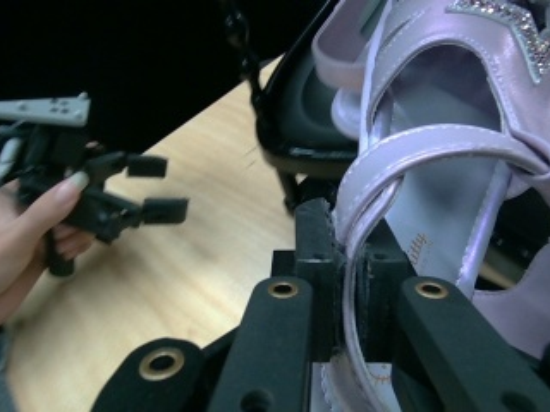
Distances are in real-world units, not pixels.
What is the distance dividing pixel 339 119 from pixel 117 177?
1.169 ft

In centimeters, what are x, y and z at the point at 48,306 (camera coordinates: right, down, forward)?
(-21.3, 9.5, 36.8)

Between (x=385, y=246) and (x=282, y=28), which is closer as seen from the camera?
(x=385, y=246)

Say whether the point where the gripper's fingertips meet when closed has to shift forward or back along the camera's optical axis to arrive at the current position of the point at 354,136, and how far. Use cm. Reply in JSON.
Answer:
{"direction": "forward", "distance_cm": 10.8}

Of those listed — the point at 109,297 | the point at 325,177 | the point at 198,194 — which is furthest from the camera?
the point at 198,194

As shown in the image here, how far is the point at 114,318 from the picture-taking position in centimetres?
33.5

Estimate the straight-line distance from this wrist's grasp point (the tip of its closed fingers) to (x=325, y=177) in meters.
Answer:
0.13

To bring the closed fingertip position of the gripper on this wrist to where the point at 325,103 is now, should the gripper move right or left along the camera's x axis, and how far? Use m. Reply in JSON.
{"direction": "right", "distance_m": 0.021}

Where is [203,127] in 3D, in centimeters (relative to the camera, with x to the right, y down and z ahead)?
(-9.7, -10.8, 52.4)

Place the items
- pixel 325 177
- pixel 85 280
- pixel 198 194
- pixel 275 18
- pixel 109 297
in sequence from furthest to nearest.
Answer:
pixel 275 18, pixel 198 194, pixel 85 280, pixel 109 297, pixel 325 177

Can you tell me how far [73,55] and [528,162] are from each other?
1.13 meters

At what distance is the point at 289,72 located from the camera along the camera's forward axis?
30.4 centimetres

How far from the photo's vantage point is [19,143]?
0.972 feet

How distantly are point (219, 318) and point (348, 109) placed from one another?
0.19 metres

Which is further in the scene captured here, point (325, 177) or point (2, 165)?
point (2, 165)

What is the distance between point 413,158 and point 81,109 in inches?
11.92

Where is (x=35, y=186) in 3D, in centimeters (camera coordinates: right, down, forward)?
(-18.0, -1.5, 29.5)

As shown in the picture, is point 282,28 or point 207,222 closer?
point 207,222

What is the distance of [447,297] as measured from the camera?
6.6 centimetres

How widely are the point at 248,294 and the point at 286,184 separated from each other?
99 millimetres

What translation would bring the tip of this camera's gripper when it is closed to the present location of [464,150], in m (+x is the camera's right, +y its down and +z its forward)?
(0.026, -0.019, -0.030)

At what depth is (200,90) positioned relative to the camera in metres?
1.36

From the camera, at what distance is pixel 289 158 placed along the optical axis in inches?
9.73

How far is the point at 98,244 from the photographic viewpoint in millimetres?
410

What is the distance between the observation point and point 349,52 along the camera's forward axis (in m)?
0.23

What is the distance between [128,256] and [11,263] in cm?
11.1

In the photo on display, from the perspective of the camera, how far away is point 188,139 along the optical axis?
1.683 ft
